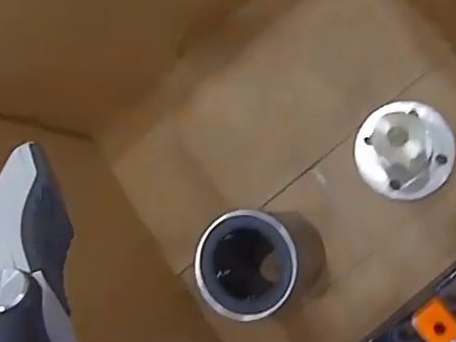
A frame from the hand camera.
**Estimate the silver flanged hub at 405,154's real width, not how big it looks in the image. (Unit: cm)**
around 5.6 cm

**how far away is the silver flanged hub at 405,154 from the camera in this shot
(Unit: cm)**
around 28.7 cm

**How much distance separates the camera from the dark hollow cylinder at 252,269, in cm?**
around 26.2 cm

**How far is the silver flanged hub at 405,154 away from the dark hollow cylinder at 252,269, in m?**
around 0.104 m

